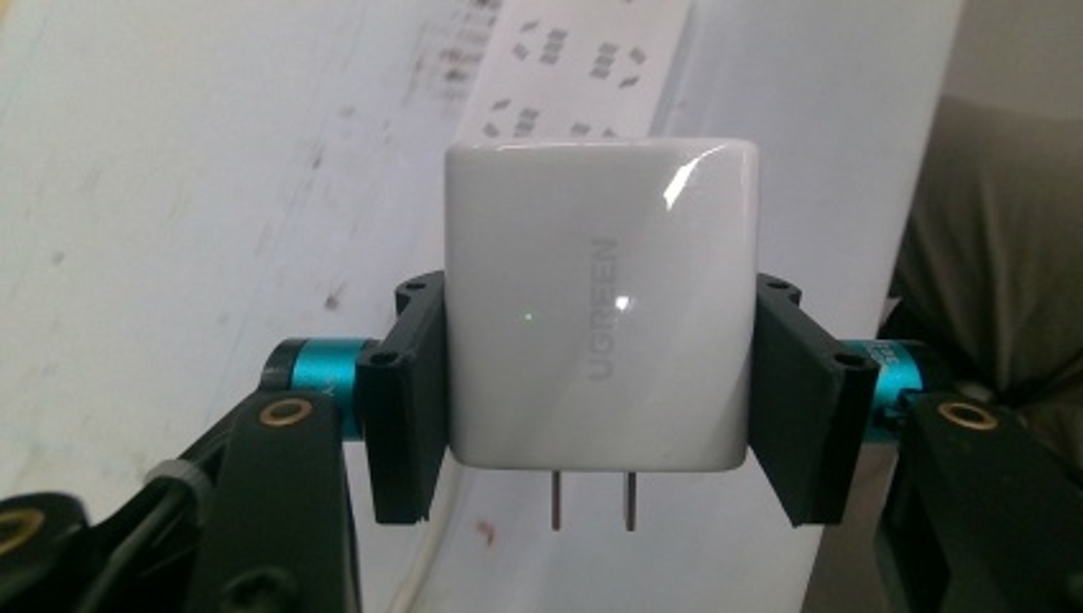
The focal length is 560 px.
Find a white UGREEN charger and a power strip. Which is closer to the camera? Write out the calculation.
White UGREEN charger: at (598, 297), depth ≈ 8.9 cm
Power strip: at (573, 72), depth ≈ 25.8 cm
Comparison: 8.9 < 25.8
Closer to the camera: white UGREEN charger
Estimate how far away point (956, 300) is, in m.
0.41
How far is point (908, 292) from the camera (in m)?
0.43
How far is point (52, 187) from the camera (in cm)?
29.5
